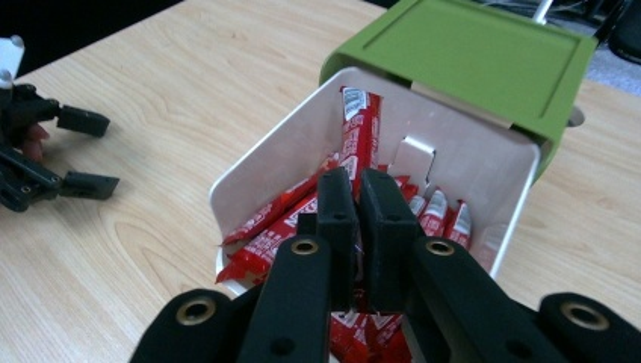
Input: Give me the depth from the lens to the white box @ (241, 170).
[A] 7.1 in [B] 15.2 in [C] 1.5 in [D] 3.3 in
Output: A
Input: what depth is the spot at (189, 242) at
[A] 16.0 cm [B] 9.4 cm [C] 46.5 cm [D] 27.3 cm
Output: D
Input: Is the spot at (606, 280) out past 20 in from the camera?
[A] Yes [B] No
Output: B
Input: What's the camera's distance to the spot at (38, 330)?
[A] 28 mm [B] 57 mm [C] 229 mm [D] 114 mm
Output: C
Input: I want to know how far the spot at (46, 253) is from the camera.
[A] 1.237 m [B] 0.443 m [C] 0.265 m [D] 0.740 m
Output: C
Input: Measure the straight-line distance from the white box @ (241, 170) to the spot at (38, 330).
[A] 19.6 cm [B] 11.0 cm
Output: A
